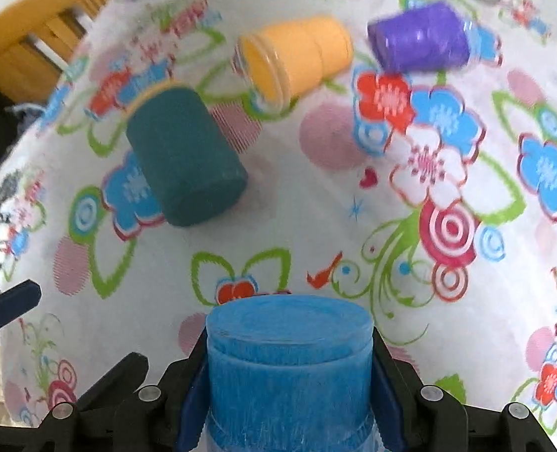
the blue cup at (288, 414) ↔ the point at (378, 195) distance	18.3cm
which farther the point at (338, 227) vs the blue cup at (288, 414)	The point at (338, 227)
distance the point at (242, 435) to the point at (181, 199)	15.1cm
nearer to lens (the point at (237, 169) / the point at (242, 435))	The point at (242, 435)
